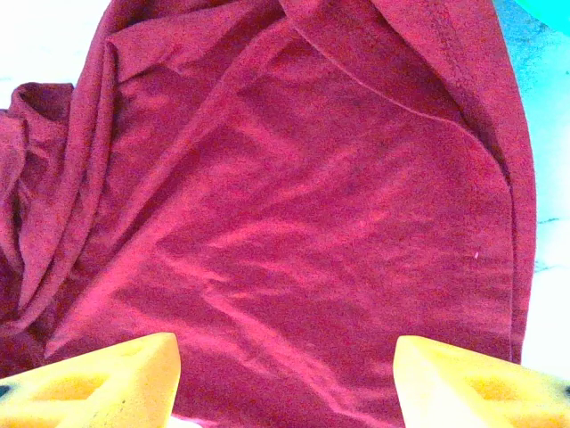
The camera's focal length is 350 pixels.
Query: Would the gripper miss the red cloth located at (288, 185) by more than 0.8 in if it went straight ahead? Return JSON.
Result: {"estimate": false}
Query: Which way along the image's horizontal axis does the red cloth located at (288, 185) need to go to meet the bright green plastic basket located at (557, 15)? Reply with left or right. Return JSON.
Result: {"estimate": "right"}
Query: To get to the bright green plastic basket located at (557, 15), what vertical direction in the photo does the red cloth located at (288, 185) need to move in? Return JSON.
Result: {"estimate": "up"}
